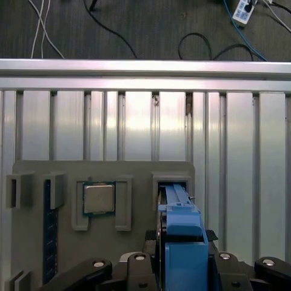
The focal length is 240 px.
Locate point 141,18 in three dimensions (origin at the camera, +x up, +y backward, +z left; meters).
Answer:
(0.600, -1.147, 0.021)

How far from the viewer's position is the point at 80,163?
0.279 m

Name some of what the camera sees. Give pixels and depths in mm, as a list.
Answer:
- square processor chip (98, 198): 267 mm

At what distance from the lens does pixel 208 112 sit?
283mm

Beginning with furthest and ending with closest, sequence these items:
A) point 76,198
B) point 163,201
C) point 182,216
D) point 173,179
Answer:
1. point 76,198
2. point 173,179
3. point 163,201
4. point 182,216

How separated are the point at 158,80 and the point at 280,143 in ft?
0.542

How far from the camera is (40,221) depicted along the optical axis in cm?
27.9

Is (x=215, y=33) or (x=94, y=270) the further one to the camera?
(x=215, y=33)

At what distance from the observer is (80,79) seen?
11.49 inches

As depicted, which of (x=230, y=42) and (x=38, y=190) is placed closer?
(x=38, y=190)

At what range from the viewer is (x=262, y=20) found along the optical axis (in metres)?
1.116

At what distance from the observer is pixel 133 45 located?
1147mm

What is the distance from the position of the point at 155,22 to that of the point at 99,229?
3.635ft

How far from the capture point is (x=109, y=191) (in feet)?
0.881

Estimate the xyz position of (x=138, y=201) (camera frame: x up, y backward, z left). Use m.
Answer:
(-0.063, -0.272, 0.008)

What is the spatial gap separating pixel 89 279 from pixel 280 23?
138.3 cm

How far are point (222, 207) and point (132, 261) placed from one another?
0.651 feet

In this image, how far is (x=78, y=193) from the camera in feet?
0.883
